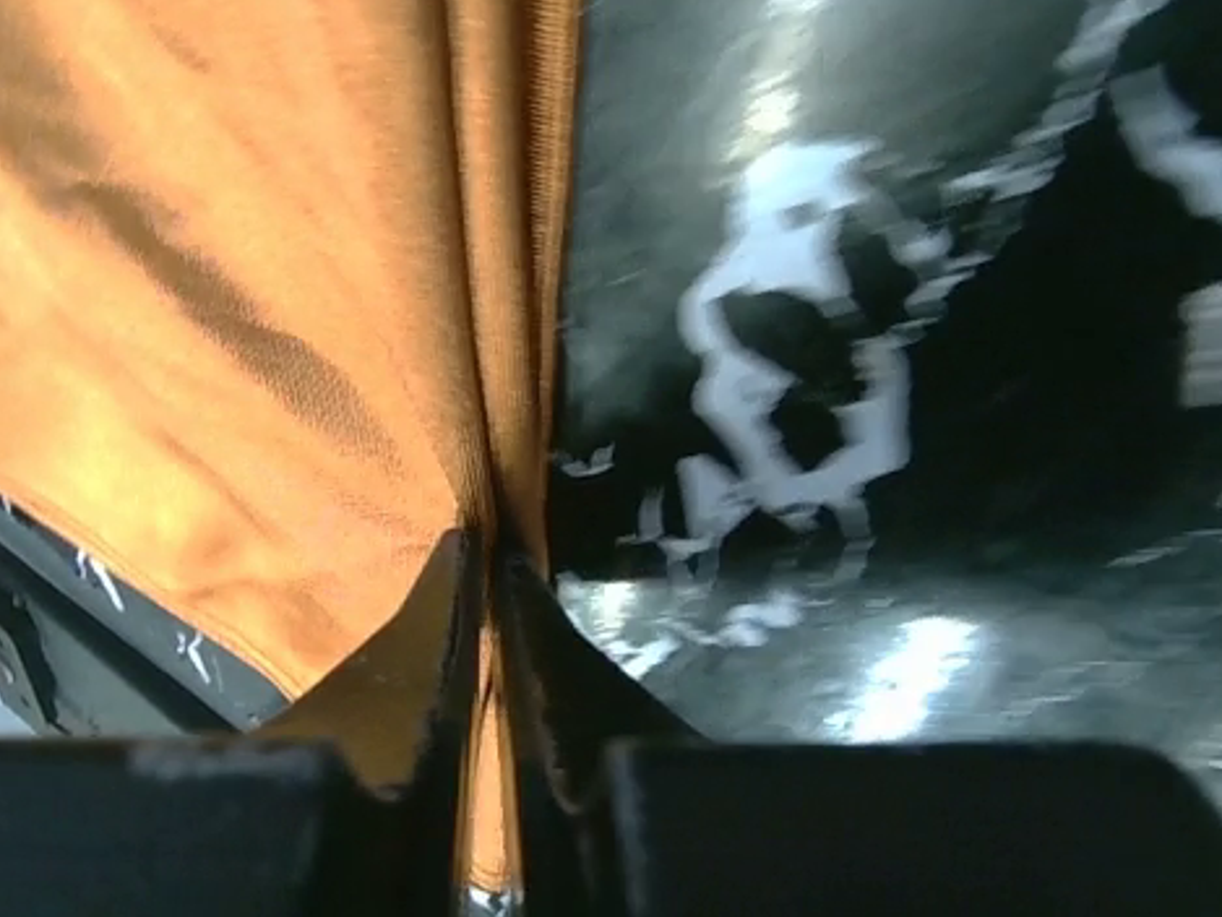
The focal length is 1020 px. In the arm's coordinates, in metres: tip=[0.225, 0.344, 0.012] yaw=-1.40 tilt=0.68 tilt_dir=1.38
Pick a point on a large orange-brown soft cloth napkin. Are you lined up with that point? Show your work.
Large orange-brown soft cloth napkin: pixel (144, 115)
Going straight down, the gripper lands at: (502, 553)
Gap right in the image ≈ -0.061 m
Gap up in the image ≈ 0.054 m
Image right, in the arm's axes = (cos(yaw), sin(yaw)) = (cos(-1.40), sin(-1.40)) = (0.170, -0.985)
Image up, in the arm's axes = (-sin(yaw), cos(yaw)) = (0.985, 0.170)
Move = gap right × image right + gap up × image up = -0.061 × (0.170, -0.985) + 0.054 × (0.985, 0.170) = (0.043, 0.069) m
Target = tip + move = (0.225, 0.344) + (0.043, 0.069) = (0.268, 0.413) m
Distance to move = √(0.043² + 0.069²) = 0.081 m
Lined up (within 0.02 m)? 0.081 ≥ 0.02, so no
